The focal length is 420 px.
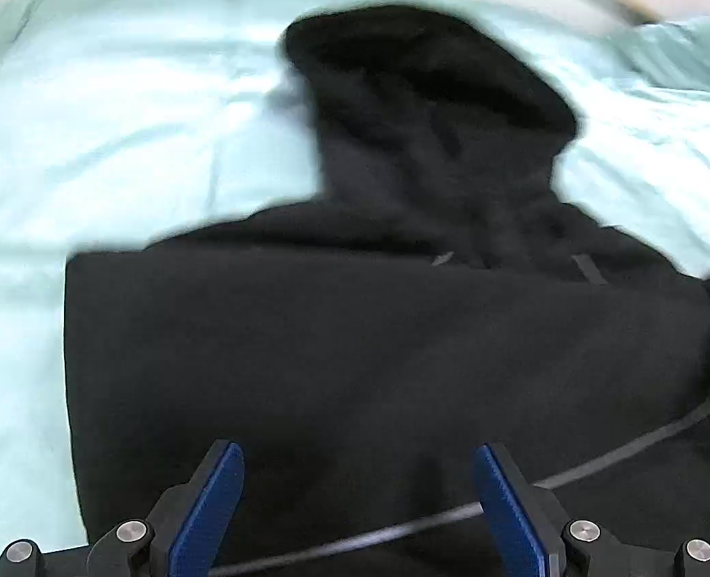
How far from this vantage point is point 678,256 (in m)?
0.344

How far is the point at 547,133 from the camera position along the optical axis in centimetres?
34.4

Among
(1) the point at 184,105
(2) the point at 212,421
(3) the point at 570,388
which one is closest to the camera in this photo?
(2) the point at 212,421

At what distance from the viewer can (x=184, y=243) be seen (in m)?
0.178

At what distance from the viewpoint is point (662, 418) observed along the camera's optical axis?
0.181m

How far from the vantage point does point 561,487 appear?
154 mm

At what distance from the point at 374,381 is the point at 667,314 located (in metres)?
0.211

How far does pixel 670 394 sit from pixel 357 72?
329mm

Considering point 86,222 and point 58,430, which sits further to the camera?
point 86,222

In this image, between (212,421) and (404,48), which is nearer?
(212,421)

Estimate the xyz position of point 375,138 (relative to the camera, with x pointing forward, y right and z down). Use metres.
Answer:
(0.272, 0.013, -0.102)

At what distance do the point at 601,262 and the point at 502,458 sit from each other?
0.235 m

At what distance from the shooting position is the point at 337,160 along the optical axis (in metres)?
0.250

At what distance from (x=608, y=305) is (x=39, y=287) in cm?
32.7

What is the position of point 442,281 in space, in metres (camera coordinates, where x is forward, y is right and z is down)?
(0.192, 0.041, -0.004)

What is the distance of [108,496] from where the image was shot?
11.9cm

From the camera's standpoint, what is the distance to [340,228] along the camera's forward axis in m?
0.202

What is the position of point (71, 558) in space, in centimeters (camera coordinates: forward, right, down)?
(6.0, -6.2, 5.5)

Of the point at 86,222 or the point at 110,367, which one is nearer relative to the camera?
the point at 110,367

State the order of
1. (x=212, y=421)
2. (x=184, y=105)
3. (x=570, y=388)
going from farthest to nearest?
(x=184, y=105) → (x=570, y=388) → (x=212, y=421)

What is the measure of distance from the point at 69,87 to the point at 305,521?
0.404m

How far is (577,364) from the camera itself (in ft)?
0.604

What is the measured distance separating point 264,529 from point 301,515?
15mm
